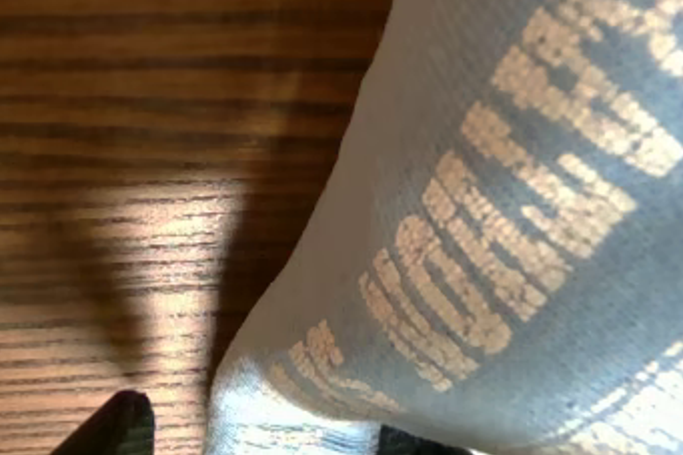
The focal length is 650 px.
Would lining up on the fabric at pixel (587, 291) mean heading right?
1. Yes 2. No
1
